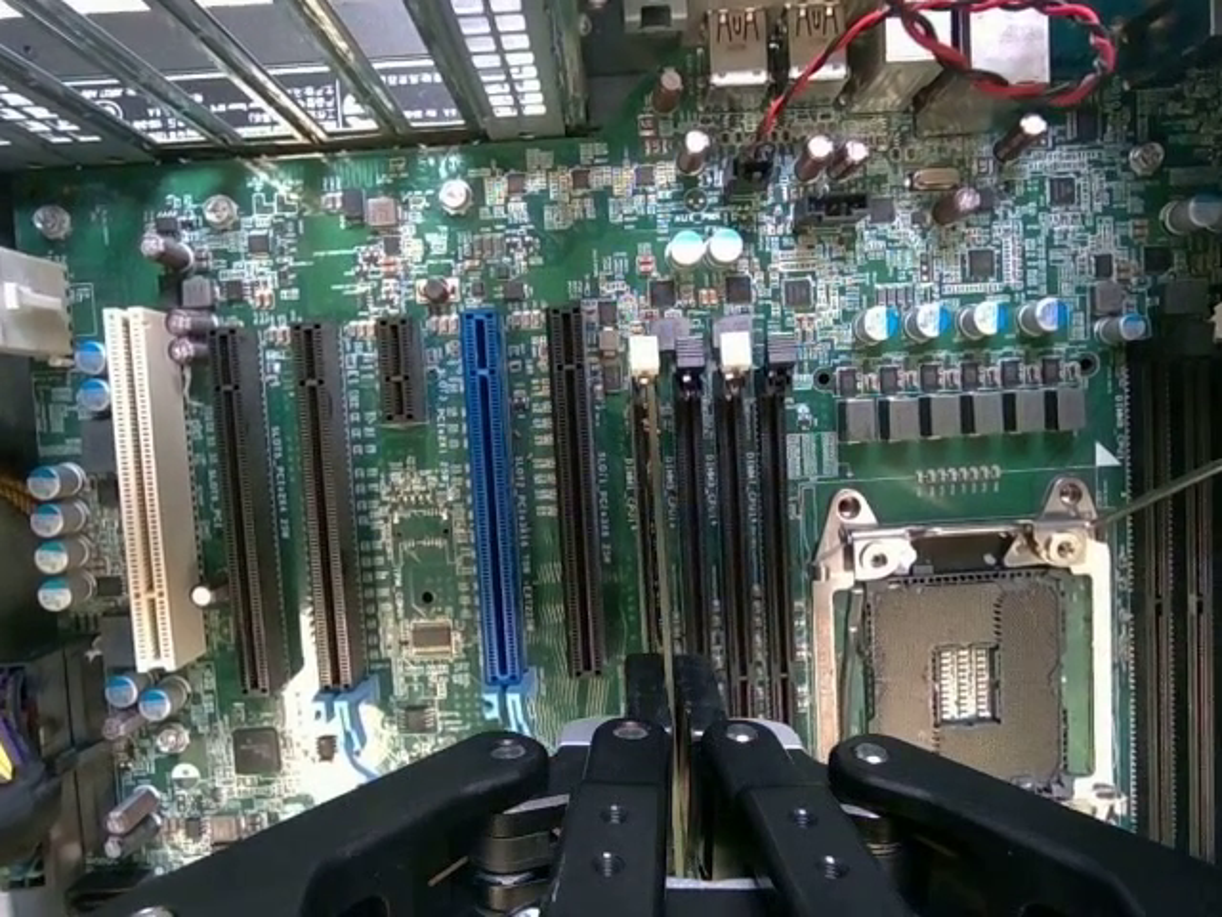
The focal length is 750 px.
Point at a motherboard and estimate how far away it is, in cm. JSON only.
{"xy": [443, 430], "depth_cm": 19.0}
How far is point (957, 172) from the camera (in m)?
0.184
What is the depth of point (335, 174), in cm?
18.6
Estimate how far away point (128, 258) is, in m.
0.187
